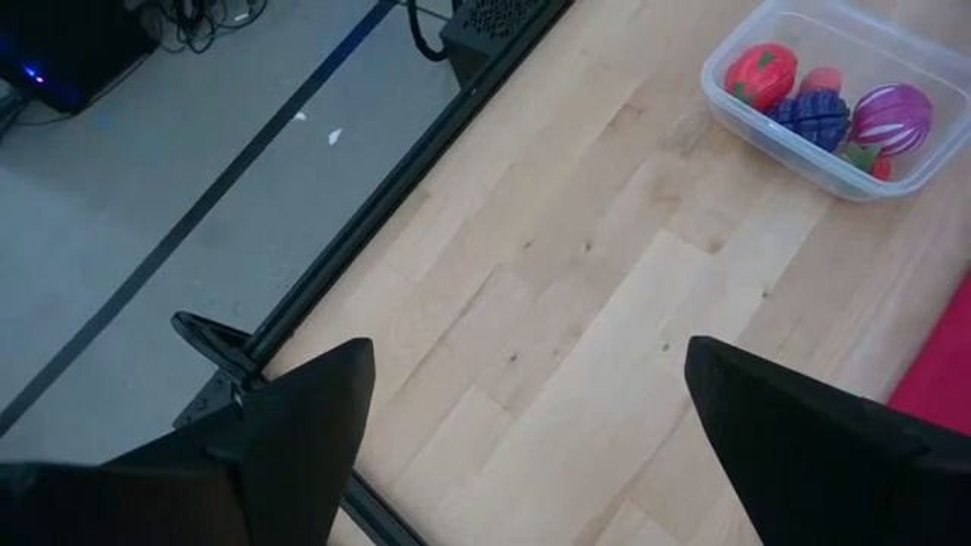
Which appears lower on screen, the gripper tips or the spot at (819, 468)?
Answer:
The spot at (819, 468) is lower in the image.
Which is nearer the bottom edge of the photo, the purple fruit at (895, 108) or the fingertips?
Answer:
The fingertips are closer to the bottom edge than the purple fruit at (895, 108).
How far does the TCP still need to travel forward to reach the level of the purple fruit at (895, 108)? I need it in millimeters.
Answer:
I'd say 273 mm.
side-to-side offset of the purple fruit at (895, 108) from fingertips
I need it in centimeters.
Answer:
Around 28.0 cm to the right.
